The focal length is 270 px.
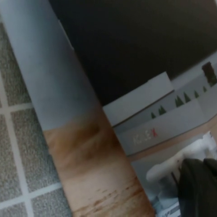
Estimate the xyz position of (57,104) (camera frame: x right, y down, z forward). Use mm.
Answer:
(-21, -2, 113)

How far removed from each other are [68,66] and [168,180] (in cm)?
6.2

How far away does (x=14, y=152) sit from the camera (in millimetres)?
105

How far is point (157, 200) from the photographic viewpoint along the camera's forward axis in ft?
0.372

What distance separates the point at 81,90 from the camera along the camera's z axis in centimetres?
11.6

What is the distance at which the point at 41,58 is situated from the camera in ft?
0.365

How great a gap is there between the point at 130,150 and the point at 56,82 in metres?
0.041

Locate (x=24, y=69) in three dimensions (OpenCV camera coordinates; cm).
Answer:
(-3.3, -1.6, 10.8)

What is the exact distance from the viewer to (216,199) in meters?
0.082

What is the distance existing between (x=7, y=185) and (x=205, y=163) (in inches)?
3.03

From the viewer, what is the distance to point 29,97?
10.9 centimetres

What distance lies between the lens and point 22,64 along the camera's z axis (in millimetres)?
107

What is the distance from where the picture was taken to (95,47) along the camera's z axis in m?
0.108

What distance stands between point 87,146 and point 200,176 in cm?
4.7

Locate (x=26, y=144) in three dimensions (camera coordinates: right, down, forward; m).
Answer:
(-0.033, 0.015, 0.108)

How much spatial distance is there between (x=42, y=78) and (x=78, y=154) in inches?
1.40

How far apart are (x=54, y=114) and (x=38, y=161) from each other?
2.0cm

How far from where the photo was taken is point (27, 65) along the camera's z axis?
0.108m
